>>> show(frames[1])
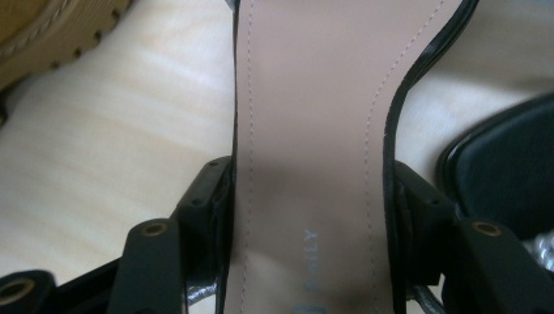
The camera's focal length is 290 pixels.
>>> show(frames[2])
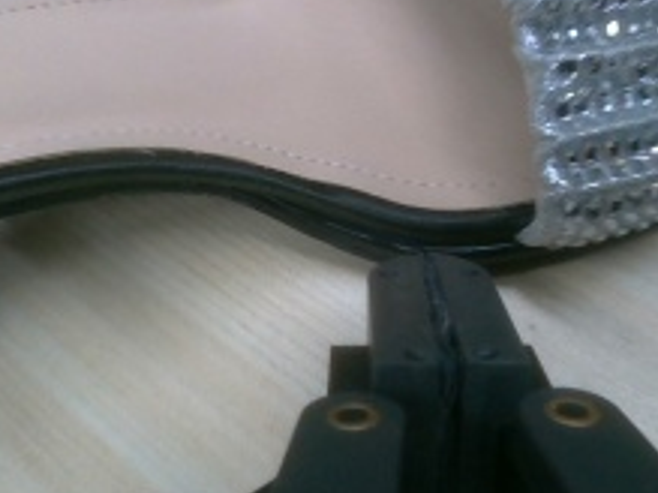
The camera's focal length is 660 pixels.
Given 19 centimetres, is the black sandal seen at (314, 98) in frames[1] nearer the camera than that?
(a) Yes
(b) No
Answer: (a)
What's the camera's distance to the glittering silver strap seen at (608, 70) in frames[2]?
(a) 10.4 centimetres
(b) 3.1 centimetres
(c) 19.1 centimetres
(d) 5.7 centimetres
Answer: (a)
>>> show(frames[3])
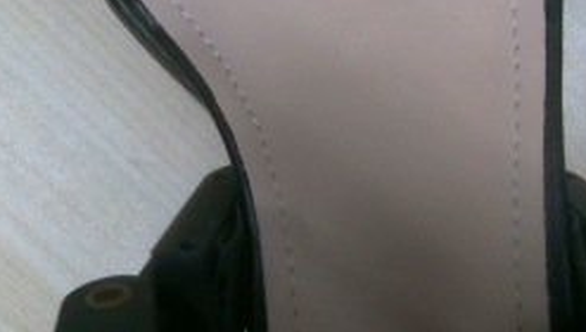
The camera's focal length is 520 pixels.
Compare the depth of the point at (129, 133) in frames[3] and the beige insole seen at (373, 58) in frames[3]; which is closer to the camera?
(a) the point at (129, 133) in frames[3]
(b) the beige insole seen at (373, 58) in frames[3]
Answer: (b)
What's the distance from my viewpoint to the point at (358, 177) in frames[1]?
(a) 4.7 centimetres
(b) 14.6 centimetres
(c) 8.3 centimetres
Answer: (c)
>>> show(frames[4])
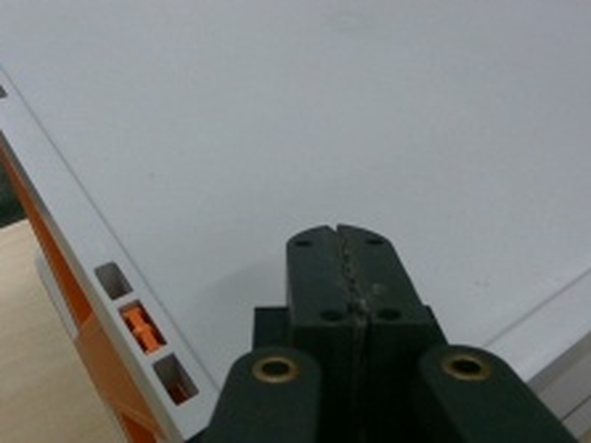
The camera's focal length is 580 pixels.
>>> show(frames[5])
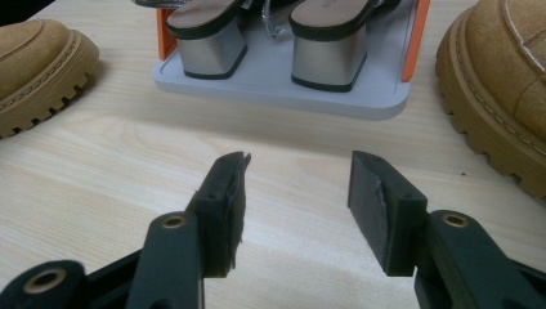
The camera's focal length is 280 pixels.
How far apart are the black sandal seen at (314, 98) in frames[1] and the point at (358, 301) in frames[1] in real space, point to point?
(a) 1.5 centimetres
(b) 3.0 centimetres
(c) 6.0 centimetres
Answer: (c)
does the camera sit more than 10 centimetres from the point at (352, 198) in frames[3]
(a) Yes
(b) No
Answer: (b)
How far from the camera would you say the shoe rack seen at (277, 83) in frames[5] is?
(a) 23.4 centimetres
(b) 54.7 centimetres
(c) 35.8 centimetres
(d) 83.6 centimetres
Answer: (a)
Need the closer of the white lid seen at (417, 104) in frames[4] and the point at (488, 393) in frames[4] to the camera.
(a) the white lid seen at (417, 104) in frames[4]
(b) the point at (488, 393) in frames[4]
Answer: (b)
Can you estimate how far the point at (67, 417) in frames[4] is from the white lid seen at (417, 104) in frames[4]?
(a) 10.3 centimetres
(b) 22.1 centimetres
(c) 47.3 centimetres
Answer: (b)
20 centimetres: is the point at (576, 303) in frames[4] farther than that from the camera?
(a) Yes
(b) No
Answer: (b)
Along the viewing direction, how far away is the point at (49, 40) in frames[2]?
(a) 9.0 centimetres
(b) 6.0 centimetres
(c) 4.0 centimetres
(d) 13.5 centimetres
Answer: (d)
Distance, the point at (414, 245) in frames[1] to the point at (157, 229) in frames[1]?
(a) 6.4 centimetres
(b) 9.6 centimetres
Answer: (a)
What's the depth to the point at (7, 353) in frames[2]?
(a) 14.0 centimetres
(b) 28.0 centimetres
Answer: (a)
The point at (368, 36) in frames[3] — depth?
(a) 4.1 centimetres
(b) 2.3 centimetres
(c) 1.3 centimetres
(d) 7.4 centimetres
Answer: (d)
